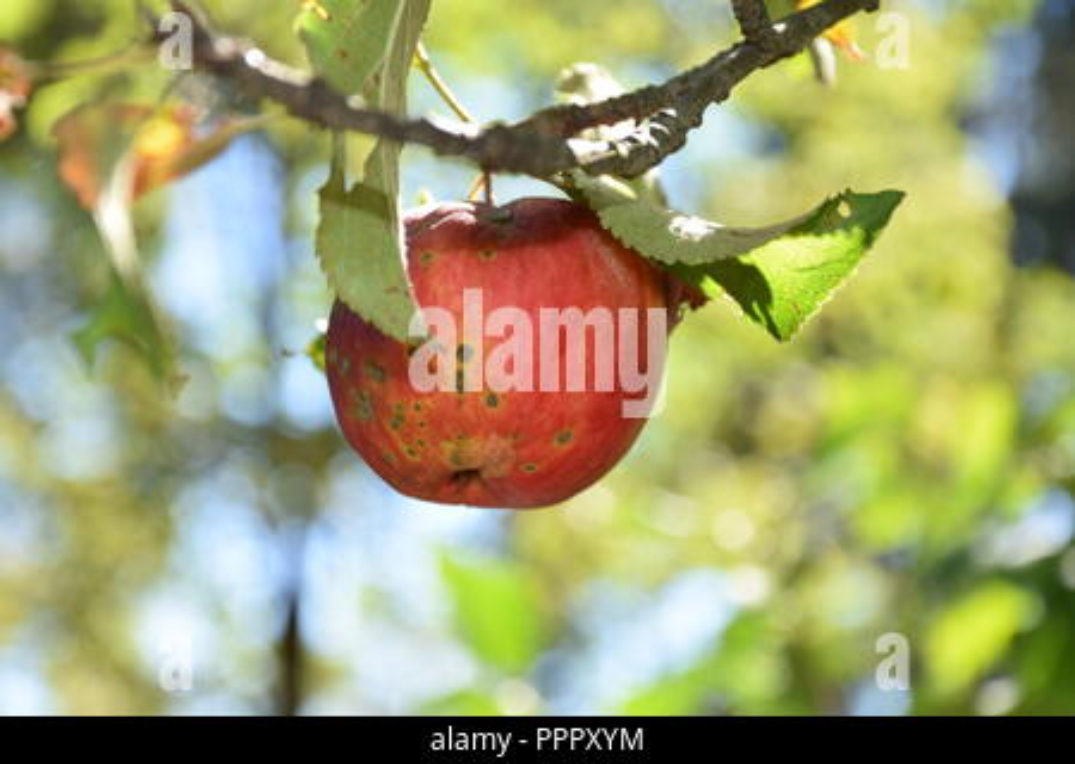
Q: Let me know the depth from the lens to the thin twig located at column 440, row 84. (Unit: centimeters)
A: 56.1 cm
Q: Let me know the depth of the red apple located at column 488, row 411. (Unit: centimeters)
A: 54.2 cm
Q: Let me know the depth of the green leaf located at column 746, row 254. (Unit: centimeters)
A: 52.6 cm
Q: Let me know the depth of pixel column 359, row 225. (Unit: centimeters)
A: 49.0 cm
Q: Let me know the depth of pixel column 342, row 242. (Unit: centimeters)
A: 49.0 cm
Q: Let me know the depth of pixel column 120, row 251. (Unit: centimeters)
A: 48.3 cm
